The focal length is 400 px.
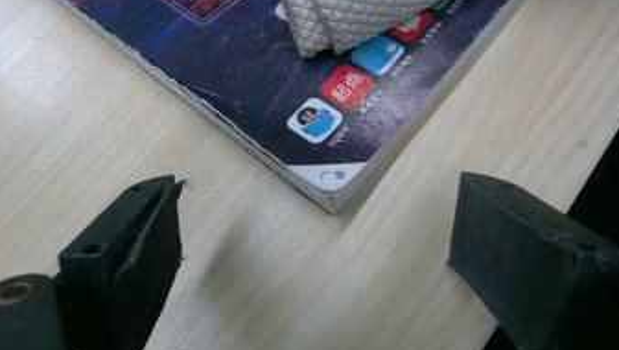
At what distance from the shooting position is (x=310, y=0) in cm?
11.3

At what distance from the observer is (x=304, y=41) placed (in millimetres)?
119

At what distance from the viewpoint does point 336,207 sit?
0.11 m

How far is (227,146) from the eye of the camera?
0.13 m

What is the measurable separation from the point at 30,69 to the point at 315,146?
12.3cm

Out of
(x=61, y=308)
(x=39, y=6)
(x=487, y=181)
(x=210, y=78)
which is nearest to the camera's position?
(x=61, y=308)

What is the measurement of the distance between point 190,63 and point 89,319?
0.09 m

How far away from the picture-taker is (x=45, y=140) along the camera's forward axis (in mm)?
137

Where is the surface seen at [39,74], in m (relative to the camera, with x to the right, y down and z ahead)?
(-0.105, -0.039, 0.148)

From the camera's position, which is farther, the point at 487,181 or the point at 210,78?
the point at 210,78

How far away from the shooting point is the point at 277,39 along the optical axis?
12.9cm

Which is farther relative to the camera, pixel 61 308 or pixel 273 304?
pixel 273 304

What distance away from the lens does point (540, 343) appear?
0.07 metres

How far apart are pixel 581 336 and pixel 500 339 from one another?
3.6cm

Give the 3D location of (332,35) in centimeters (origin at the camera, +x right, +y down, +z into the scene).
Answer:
(0.7, -4.0, 11.6)

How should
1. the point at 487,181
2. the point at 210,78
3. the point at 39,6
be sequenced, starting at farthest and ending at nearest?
the point at 39,6 > the point at 210,78 > the point at 487,181

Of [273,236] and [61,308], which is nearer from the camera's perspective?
[61,308]

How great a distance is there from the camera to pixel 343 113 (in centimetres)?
11.6

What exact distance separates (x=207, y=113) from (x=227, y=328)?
64 mm

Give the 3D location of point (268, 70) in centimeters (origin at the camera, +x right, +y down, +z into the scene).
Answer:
(-1.3, -3.3, 12.5)

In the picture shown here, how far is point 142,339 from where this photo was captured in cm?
7.3

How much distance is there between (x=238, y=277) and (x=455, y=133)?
0.244ft

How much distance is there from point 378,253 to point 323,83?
2.04 inches
